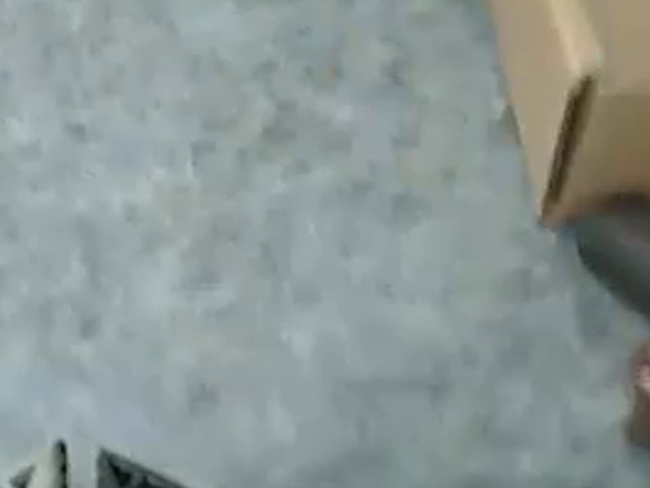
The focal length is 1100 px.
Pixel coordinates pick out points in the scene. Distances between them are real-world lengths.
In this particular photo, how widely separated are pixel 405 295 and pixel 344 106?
4.6cm

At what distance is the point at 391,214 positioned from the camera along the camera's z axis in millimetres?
219

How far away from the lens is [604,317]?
8.13 inches

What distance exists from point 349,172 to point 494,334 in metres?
0.044

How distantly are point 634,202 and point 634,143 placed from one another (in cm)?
1.2

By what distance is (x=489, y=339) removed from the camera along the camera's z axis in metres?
0.205

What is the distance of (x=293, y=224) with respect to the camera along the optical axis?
0.218 metres

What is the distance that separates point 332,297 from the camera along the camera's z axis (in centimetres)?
20.9

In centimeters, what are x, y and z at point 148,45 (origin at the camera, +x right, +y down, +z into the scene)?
(-3.9, -4.4, 24.2)

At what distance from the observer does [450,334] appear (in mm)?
205

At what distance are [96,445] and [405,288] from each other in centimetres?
6.4

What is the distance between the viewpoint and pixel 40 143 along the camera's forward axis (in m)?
0.229

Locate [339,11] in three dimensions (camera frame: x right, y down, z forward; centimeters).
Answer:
(0.3, -5.1, 24.6)

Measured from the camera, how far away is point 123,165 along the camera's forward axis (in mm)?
225

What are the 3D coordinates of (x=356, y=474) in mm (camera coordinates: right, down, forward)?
(5, 40, 190)

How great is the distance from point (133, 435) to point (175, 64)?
0.282 feet

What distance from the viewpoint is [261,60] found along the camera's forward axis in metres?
0.239

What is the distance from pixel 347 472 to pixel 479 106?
83 mm
